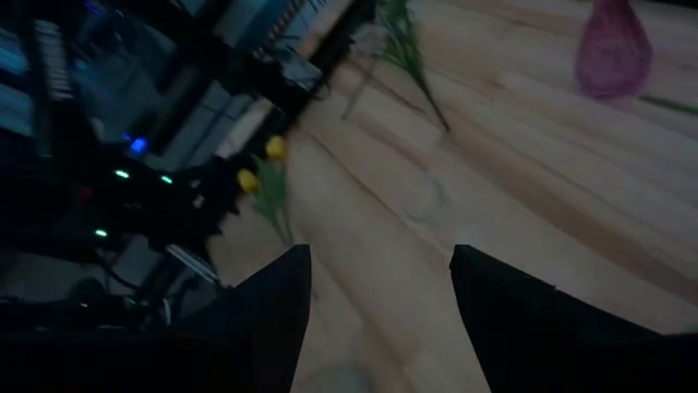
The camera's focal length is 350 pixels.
Q: Tell me how far into the scene the surface at (286, 165) sits, measured from the camera. Reply in plain English.
A: In this image, the depth of the surface at (286, 165) is roughly 0.694 m.
Q: At what distance from the camera does the surface at (337, 350) appear? Reply in plain English.
A: The z-distance from the camera to the surface at (337, 350) is 0.491 m.
Q: distance camera the surface at (335, 79)
Reply in plain English.
A: The image puts the surface at (335, 79) at a depth of 0.699 m.
Q: Which is at less depth: the surface at (242, 247) or the surface at (154, 45)? Reply in plain English.
A: When the surface at (242, 247) and the surface at (154, 45) are compared by distance to the camera, the closer is the surface at (242, 247).
Q: How far into the scene is the surface at (157, 50), counting from the camera? Reply in plain English.
A: The camera sees the surface at (157, 50) at a depth of 1.055 m.
Q: Estimate the real-world distance between the surface at (335, 79) and the surface at (286, 165). Reply in plain English.
A: The distance of the surface at (335, 79) from the surface at (286, 165) is about 0.196 m.
Q: Estimate the distance that separates the surface at (154, 45) and the surface at (577, 316). Reply in plain English.
A: The 3D distance between the surface at (154, 45) and the surface at (577, 316) comes to 1.299 m.
